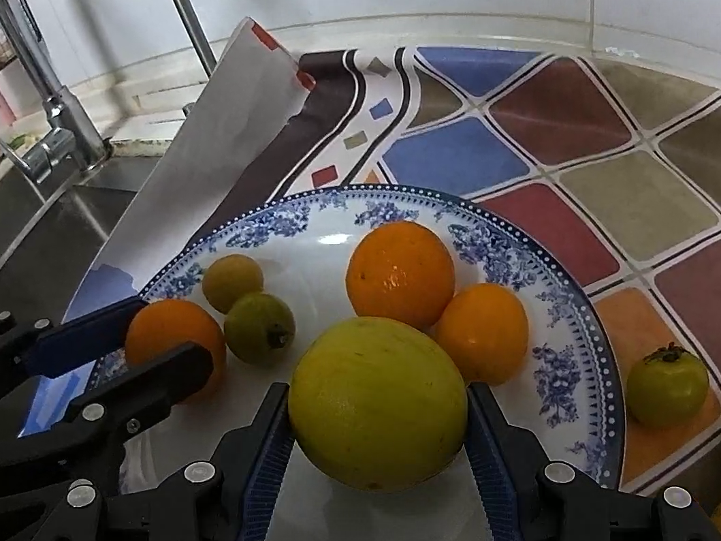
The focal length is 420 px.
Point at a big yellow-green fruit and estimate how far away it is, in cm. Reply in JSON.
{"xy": [378, 413], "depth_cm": 9.7}
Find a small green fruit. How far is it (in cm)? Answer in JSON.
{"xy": [667, 384], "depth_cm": 10.7}
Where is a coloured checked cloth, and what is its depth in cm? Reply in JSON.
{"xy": [679, 233], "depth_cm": 16.7}
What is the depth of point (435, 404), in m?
0.101
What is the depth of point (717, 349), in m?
0.128
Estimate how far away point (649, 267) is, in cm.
16.0
